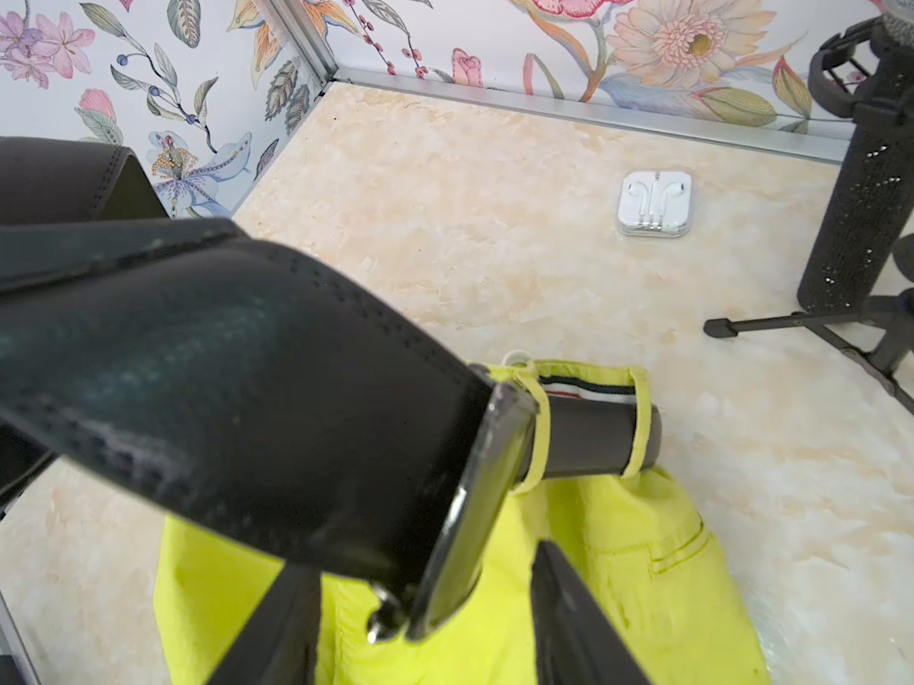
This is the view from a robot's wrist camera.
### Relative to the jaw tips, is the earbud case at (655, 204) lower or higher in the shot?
Higher

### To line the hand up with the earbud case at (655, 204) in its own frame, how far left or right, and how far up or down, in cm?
20cm to the right, 5cm down

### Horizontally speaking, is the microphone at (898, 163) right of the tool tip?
Yes

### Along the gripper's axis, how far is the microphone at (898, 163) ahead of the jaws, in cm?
21cm

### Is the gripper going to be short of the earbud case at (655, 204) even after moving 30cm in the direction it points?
Yes

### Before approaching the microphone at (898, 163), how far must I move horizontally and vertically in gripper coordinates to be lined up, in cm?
25cm to the right, 2cm up

